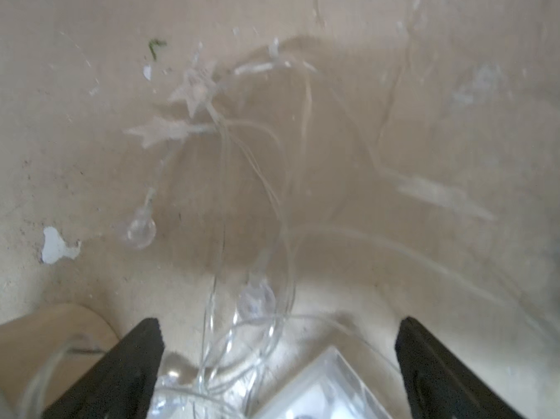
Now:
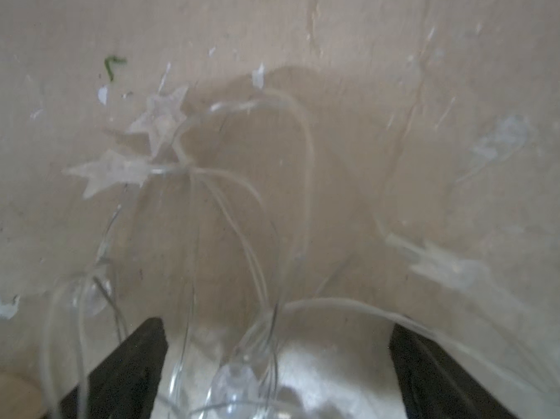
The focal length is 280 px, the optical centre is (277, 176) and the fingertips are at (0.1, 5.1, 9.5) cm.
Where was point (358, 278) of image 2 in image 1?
[358, 208]
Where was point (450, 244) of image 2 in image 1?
[435, 177]
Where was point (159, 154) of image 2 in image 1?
[195, 115]
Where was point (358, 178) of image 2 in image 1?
[357, 125]
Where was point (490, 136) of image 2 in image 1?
[468, 84]
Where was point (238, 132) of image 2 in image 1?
[259, 95]
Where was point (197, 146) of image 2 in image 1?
[225, 107]
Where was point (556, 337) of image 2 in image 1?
[528, 249]
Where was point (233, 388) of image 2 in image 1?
[254, 298]
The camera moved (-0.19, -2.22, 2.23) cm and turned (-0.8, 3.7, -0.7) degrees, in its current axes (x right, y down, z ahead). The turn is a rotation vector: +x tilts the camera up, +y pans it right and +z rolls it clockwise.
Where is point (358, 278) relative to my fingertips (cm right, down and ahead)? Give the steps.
In image 1: (358, 208)
Lens distortion: small
Corrected for the turn = (358, 208) rotated by (0.8, -3.7, 0.7) degrees = (338, 204)
Disparity in y = 204 - 278 = -74 px
Pixels from centre = 204 - 176 = 28 px
Depth = (focal length × move down - pixels from centre × move ahead) / disparity = (280 × (-2.22) - 28 × 2.23) / (-74) = (-621.6 - 62.44) / (-74) = -684.04 / (-74) = 9.2 cm
Right of the camera ≈ 2.7 cm
Down from the camera ≈ 3.1 cm
From the fingertips = (right, down, depth) - fingertips = (2.7, 3.1, 9.2) - (0.1, 5.1, 9.5) = (2.6, -2.0, -0.3) cm
Between the fingers? no
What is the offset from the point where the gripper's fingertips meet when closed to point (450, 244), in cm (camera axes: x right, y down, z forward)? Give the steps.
In image 1: (435, 177)
Lens distortion: small
Corrected for the turn = (435, 177) rotated by (0.8, -3.7, 0.7) degrees = (412, 175)
Disparity in y = 175 - 244 = -69 px
Pixels from centre = 175 - 176 = -1 px
Depth = (focal length × move down - pixels from centre × move ahead) / disparity = (280 × (-2.22) - (-1) × 2.23) / (-69) = (-621.6 - (-2.23)) / (-69) = -619.37 / (-69) = 9.0 cm
Right of the camera ≈ 5.6 cm
Down from the camera ≈ 2.0 cm
From the fingertips = (right, down, depth) - fingertips = (5.6, 2.0, 9.0) - (0.1, 5.1, 9.5) = (5.5, -3.1, -0.5) cm
Between the fingers? no
